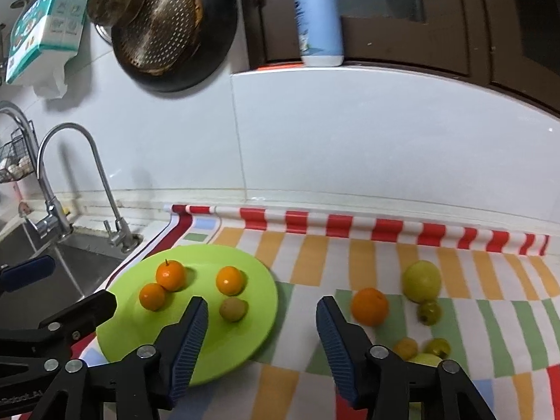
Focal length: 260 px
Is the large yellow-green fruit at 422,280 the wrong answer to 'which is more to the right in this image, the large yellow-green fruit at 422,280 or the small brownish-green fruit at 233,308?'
No
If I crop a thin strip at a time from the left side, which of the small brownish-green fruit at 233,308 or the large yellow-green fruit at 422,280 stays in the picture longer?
The large yellow-green fruit
